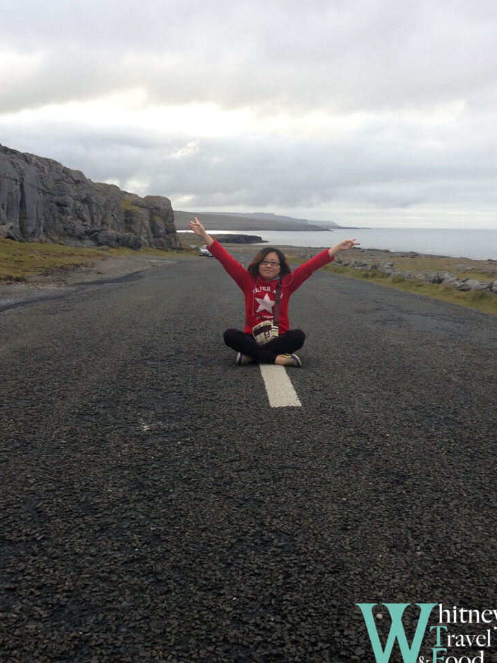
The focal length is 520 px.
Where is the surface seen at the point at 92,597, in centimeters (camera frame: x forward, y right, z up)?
(210, -63, -107)

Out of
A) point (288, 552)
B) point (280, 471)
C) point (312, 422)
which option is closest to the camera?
point (288, 552)

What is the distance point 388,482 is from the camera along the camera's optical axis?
3097 millimetres

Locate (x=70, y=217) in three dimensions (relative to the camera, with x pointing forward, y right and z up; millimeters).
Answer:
(55523, -19018, 12196)

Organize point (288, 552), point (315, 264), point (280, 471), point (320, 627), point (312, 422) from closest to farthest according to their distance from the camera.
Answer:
1. point (320, 627)
2. point (288, 552)
3. point (280, 471)
4. point (312, 422)
5. point (315, 264)

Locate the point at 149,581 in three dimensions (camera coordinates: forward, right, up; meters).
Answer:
(2.19, -0.42, -1.05)

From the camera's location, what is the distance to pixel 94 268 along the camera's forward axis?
1085 inches

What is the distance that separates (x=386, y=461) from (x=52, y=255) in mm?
32915

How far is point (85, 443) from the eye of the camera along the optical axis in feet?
12.0

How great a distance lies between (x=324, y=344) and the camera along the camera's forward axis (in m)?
7.56

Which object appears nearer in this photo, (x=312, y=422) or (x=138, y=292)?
(x=312, y=422)

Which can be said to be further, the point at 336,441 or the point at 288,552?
the point at 336,441

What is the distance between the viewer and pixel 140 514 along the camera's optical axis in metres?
2.71

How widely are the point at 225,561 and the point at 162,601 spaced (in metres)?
0.36

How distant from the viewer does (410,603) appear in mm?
2082

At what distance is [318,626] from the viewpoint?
1.95 metres

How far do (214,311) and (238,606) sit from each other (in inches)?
345

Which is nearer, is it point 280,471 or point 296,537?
point 296,537

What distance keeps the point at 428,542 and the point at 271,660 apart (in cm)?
103

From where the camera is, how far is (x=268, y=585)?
2169 millimetres

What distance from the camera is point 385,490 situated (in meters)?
2.99

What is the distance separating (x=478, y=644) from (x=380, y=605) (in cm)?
36

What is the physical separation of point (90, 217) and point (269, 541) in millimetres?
62011
